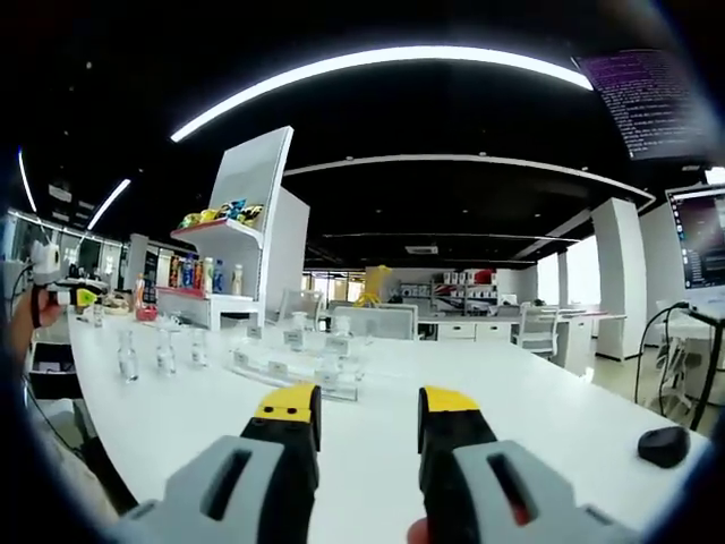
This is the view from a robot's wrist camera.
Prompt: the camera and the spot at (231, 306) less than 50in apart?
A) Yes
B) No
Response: A

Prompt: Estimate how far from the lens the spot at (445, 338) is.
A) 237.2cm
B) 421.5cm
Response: A

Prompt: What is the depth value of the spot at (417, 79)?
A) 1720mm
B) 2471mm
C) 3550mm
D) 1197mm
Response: A

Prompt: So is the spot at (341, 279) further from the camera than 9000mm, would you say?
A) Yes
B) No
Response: B

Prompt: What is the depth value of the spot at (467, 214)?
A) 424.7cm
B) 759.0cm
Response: A

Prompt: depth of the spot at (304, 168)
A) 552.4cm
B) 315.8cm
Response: B

